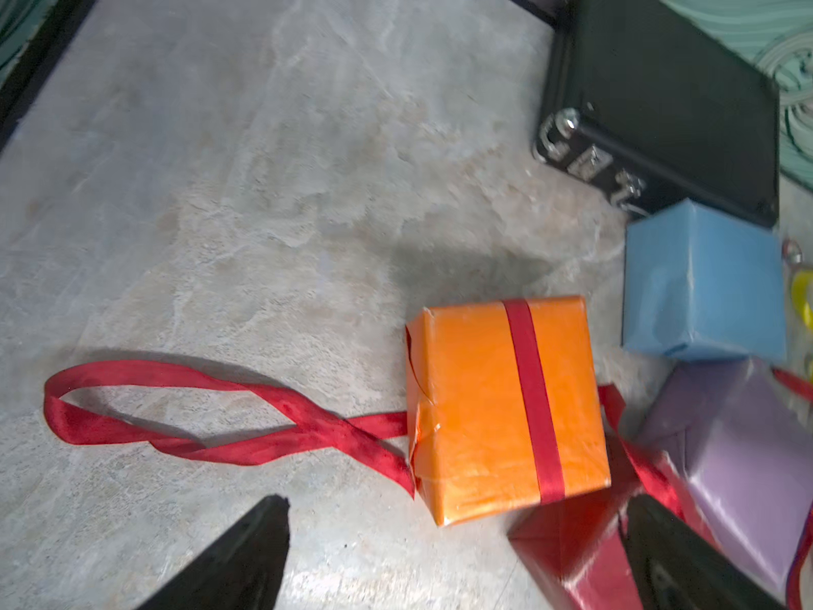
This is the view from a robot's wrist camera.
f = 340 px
Please say distance from gripper finger tip until the light blue box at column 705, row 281. Reply in plain English. -> I estimate 33.3 centimetres.
